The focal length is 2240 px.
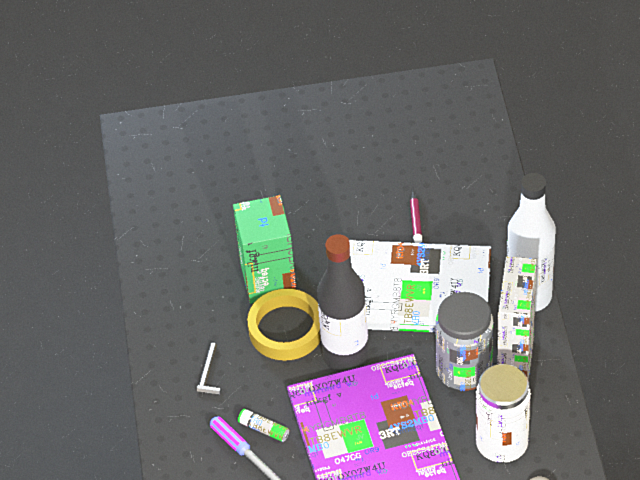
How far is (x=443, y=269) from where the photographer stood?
2.959m

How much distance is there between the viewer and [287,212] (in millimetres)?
3049

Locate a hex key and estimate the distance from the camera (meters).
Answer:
(206, 373), 2.882 meters

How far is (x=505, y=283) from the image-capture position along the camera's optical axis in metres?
2.736

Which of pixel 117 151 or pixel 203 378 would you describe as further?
pixel 117 151

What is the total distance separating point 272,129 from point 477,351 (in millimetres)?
532

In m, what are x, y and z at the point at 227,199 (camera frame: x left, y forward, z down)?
(0.127, 3.069, -0.056)

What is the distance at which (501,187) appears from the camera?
10.031 ft

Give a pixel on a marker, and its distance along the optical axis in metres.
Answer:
(415, 218), 3.018 metres

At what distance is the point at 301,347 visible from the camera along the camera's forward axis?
2884 millimetres

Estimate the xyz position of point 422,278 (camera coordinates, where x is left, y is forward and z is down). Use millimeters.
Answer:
(-135, 2951, 51)

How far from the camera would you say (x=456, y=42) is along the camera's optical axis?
13.383 feet

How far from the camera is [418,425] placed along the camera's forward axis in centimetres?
280.7

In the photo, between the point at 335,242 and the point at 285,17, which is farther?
the point at 285,17

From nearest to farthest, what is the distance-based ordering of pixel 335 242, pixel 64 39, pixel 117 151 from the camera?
pixel 335 242 < pixel 117 151 < pixel 64 39

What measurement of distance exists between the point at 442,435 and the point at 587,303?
963 millimetres

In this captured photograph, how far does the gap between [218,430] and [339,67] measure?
136.3 cm

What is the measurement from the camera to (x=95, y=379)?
365.9cm

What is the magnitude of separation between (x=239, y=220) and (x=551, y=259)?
1.323ft
